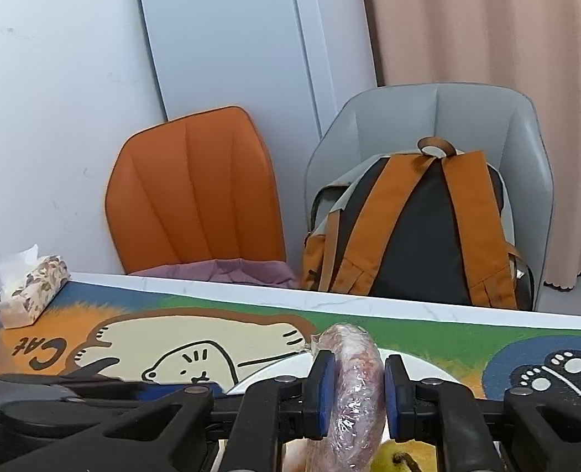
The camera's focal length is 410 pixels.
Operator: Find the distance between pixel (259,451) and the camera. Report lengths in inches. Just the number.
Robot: 2.6
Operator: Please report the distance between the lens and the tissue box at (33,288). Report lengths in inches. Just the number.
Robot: 22.9
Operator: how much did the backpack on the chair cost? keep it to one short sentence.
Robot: i can't tell its price from a photo.
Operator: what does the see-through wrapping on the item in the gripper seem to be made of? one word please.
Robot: plastic
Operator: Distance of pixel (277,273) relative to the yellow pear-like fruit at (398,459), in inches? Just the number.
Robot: 33.8
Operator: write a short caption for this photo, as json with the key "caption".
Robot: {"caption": "a gripper holding a plastic-wrapped item over a colorful table, with two chairs behind"}
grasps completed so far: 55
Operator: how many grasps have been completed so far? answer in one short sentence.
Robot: 55 grasps have been completed so far.
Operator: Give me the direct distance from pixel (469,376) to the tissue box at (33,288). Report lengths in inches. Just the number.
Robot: 25.2
